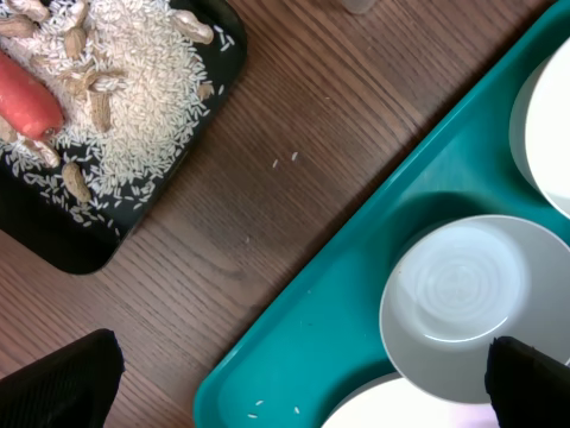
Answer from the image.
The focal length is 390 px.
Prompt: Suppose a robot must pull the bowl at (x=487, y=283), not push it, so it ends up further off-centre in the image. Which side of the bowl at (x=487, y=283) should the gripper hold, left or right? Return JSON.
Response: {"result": "right"}

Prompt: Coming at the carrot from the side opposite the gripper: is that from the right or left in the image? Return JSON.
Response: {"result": "left"}

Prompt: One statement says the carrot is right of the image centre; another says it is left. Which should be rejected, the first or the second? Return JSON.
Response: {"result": "the first"}

